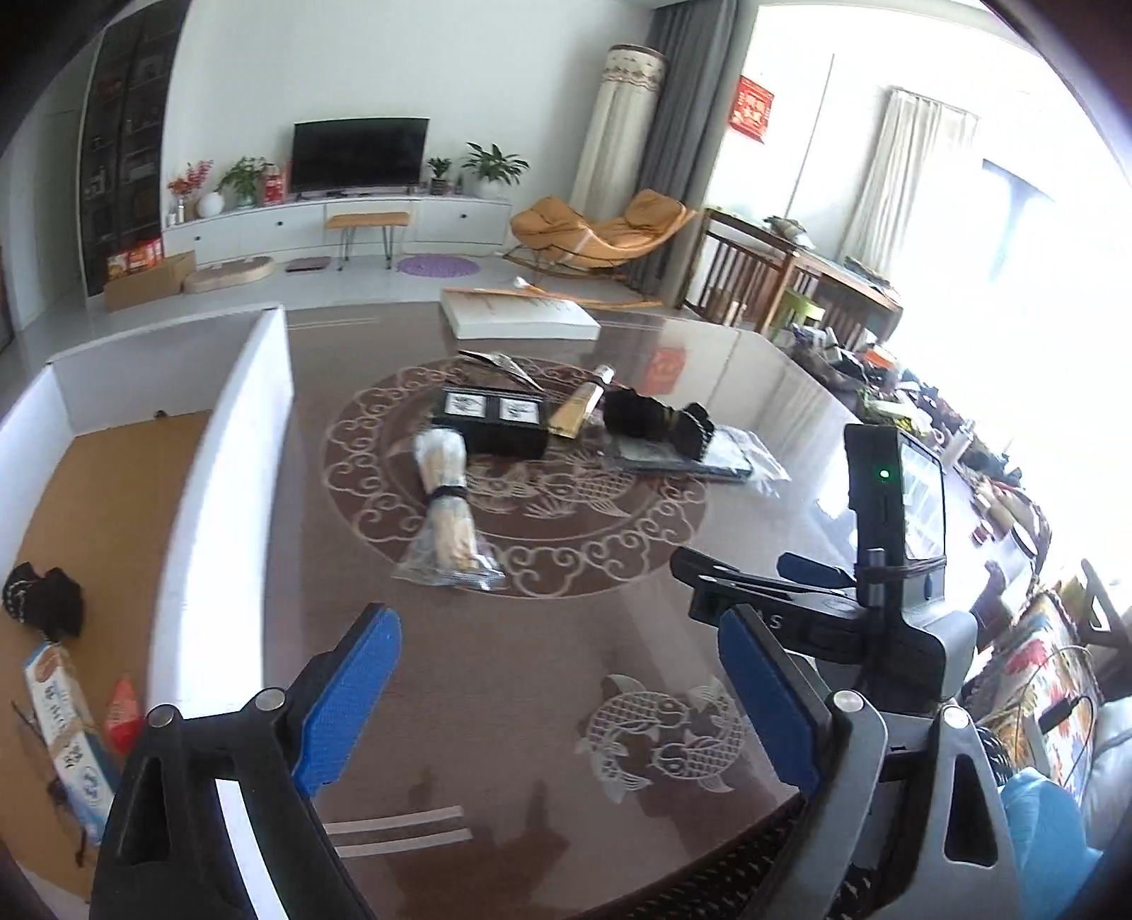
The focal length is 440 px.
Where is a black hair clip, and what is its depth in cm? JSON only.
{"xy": [630, 413], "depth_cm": 40.3}
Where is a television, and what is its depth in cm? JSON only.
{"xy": [351, 151], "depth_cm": 192.9}
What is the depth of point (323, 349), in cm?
45.1
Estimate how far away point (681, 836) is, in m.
0.176
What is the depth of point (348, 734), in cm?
7.5
